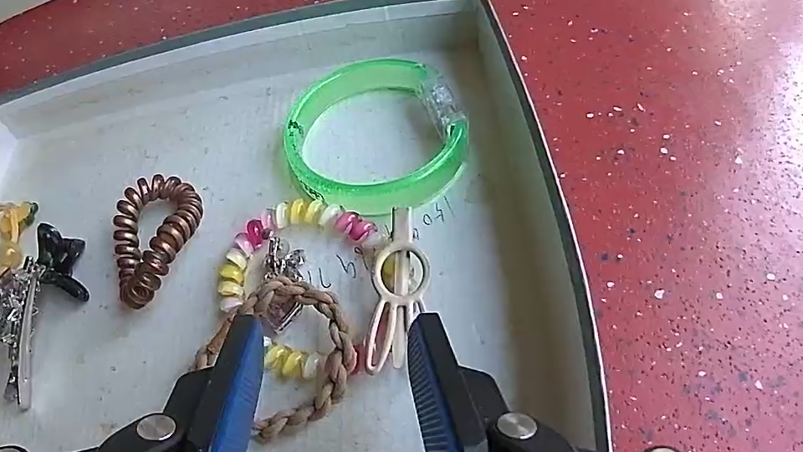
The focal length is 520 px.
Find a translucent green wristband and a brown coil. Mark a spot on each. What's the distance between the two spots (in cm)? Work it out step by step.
Translucent green wristband: pixel (353, 80), depth: about 22.5 cm
Brown coil: pixel (144, 269), depth: about 17.6 cm
Gap in the image plane: about 11.0 cm
Depth gap = 22.5 - 17.6 = 4.9 cm
Distance = sqrt(gap in the image plane^2 + depth gap^2) = sqrt(11.0^2 + 4.9^2) = 12.0 cm
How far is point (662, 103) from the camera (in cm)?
19.5
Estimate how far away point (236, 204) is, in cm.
21.1
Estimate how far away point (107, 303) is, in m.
0.20
